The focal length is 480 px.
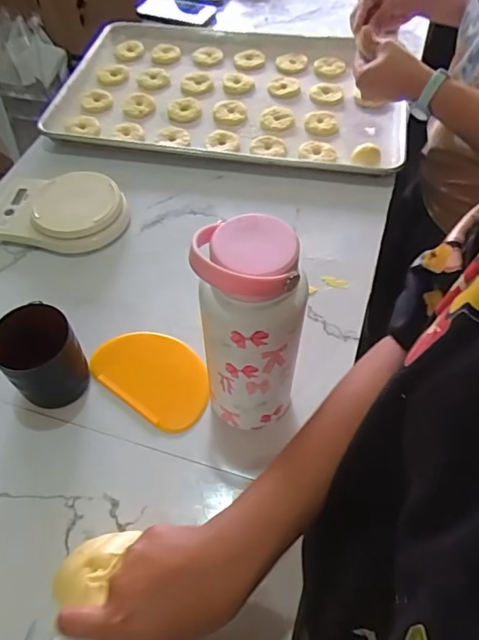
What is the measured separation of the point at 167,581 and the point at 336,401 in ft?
0.553

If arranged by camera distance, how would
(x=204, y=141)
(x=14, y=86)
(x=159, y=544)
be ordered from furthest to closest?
(x=14, y=86)
(x=204, y=141)
(x=159, y=544)

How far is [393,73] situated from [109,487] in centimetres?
64.2

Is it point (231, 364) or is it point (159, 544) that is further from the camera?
point (231, 364)

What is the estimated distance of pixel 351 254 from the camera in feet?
2.232

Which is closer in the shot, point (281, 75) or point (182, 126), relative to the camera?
point (182, 126)

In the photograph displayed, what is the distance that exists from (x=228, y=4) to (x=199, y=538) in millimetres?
1211

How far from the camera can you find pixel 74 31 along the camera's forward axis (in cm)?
145.0

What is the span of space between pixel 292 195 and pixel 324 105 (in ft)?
0.783

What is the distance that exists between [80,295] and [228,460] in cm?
30.1

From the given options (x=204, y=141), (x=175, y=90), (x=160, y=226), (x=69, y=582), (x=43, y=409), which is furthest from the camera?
(x=175, y=90)

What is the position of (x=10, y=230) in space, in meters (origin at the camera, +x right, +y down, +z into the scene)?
(-0.324, -0.124, 0.681)

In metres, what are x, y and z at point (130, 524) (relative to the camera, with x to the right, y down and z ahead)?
(-0.108, 0.203, 0.458)

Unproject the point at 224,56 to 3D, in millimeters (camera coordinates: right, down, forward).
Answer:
(-31, -510, 986)

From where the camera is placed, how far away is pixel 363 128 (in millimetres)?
860

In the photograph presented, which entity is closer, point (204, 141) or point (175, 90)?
point (204, 141)

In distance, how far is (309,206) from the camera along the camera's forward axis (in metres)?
0.747

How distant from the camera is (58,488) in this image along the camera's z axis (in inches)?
18.79

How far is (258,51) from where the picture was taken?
1.001 m

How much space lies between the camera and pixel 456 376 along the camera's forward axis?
196 millimetres

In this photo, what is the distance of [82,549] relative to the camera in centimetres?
41.0

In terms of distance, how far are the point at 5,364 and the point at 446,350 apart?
403 millimetres

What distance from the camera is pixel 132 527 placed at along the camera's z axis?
1.495ft
